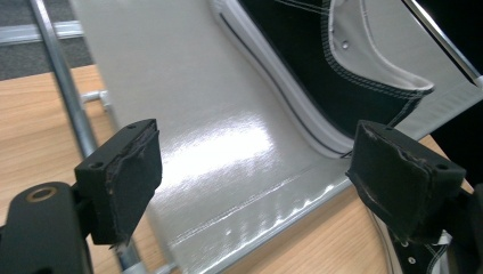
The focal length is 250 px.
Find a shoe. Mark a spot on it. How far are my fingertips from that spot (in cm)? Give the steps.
Where the fingertips would meet: at (252, 126), depth ≈ 10.8 cm
Shoe: at (302, 39), depth ≈ 18.0 cm
Forward = object depth - fingertip depth = 18.0 - 10.8 = 7.2 cm
Right of the fingertips ≈ 4.0 cm
Down from the fingertips ≈ -6.6 cm
Total distance = √(forward² + right² + down²) = √(7.2² + 4.0² + (-6.6)²) = 10.6 cm
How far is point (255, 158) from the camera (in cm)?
18.2
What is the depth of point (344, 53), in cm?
20.1
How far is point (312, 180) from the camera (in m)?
0.187
